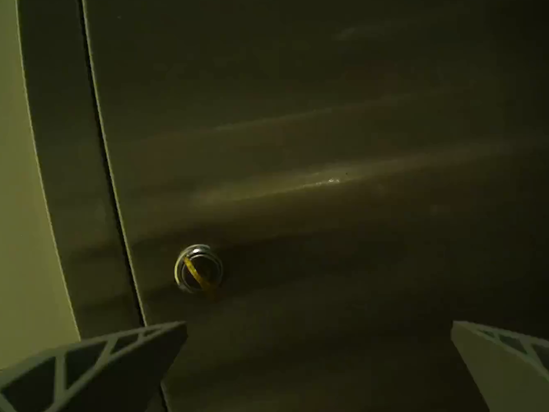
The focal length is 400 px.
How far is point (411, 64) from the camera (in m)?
0.193
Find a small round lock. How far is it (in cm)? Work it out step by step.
Position in the image: (199, 267)
Edge pixels: (198, 244), (198, 294)
Size in pixels = 294 − 244 = 50 px
Physical size ≈ 2.1 cm
Depth = focal length × physical size / size in pixels = 400 × 2.1 / 50 = 16.8 cm
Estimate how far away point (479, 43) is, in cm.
20.7
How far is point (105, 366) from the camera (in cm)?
8.1
